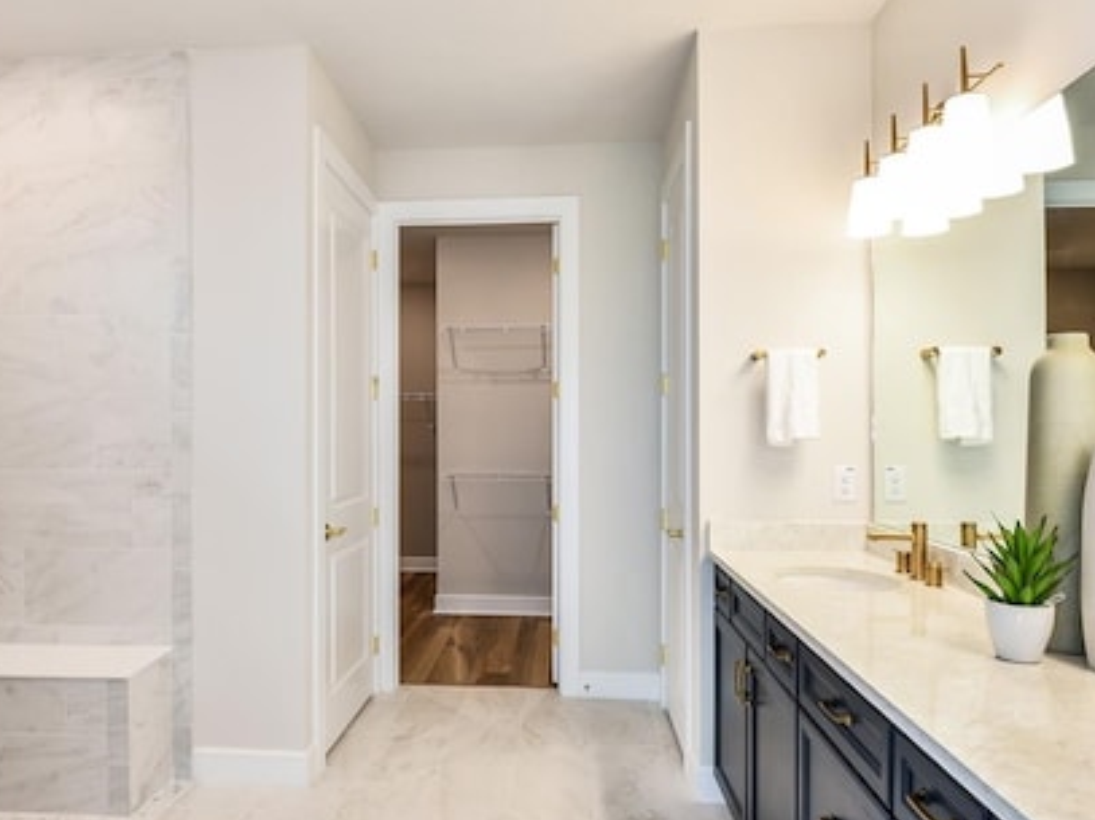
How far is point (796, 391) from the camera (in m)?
2.414
